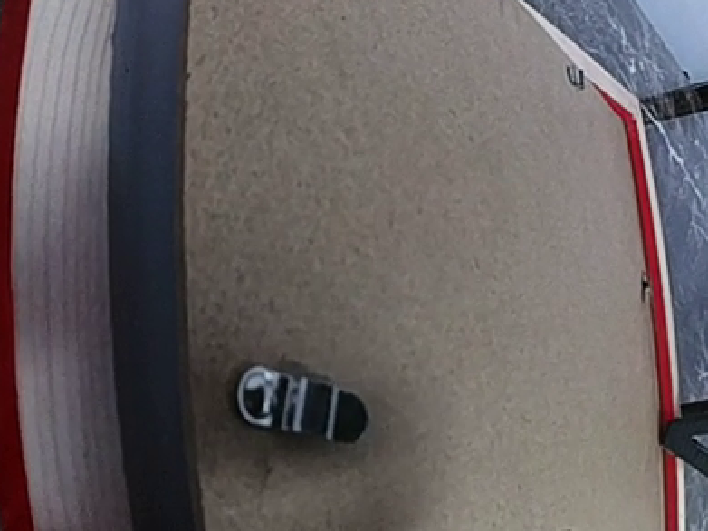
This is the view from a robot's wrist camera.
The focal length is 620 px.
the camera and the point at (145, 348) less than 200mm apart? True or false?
True.
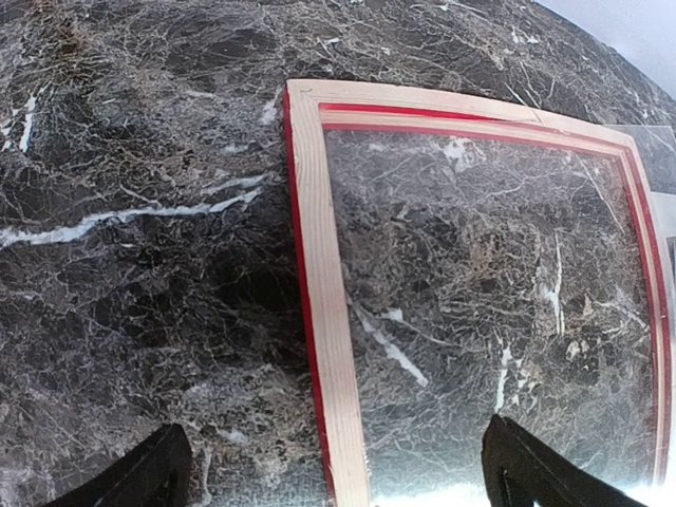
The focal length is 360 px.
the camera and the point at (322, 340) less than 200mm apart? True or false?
True.
